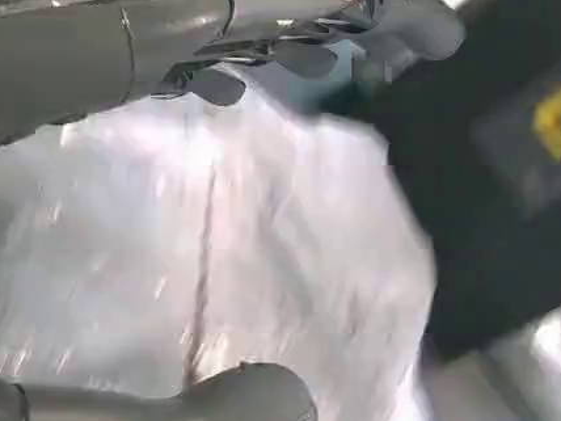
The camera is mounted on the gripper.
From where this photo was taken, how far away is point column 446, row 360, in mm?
approximately 329 mm
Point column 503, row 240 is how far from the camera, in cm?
approximately 29.1 cm
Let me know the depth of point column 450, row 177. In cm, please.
approximately 29.7 cm
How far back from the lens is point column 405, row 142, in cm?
approximately 30.4 cm
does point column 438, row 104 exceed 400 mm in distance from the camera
no
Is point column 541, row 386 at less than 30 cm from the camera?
no
